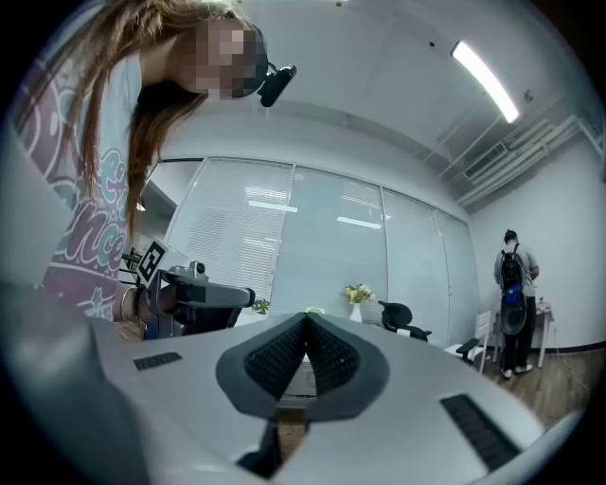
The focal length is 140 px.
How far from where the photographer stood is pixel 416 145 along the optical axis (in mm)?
1875

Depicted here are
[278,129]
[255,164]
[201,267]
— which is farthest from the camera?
[278,129]

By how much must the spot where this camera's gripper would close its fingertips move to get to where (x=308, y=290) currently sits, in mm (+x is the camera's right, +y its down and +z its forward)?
(24, 331, 1046)

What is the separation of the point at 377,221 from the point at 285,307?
1.275 m

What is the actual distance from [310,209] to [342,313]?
0.997 m

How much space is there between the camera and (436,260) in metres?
1.458

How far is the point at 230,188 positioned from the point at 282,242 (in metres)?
0.831

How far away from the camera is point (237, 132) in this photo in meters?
1.621

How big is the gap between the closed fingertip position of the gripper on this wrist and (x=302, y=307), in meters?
1.099

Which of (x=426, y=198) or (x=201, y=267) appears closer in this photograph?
(x=201, y=267)

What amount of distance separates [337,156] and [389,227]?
3.672 ft

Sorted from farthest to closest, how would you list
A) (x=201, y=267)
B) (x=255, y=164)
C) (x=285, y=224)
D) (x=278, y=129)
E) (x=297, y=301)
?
(x=278, y=129)
(x=255, y=164)
(x=285, y=224)
(x=297, y=301)
(x=201, y=267)

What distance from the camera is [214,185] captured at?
1.342 m

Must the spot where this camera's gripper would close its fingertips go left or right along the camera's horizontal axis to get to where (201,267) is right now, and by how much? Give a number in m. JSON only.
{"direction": "left", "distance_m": 0.174}

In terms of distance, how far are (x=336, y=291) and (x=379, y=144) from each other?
2412mm

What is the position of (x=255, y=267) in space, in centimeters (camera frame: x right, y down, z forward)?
(-42.6, 19.8, 115.0)

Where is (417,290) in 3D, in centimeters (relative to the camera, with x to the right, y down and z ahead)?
(120.7, 50.5, 129.2)

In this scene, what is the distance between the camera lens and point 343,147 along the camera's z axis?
5.813 feet

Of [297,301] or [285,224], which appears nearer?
[297,301]

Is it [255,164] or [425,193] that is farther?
[425,193]

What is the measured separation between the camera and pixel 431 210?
1730 millimetres

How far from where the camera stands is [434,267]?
55.90 inches

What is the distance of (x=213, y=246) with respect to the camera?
115.0 cm

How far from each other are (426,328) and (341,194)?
1.788m

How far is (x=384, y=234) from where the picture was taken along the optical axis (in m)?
1.433

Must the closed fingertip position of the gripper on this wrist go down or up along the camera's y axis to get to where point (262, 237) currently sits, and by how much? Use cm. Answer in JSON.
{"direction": "up", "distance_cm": 11.2}

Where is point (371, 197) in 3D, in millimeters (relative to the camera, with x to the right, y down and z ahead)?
(775, -551, 1567)
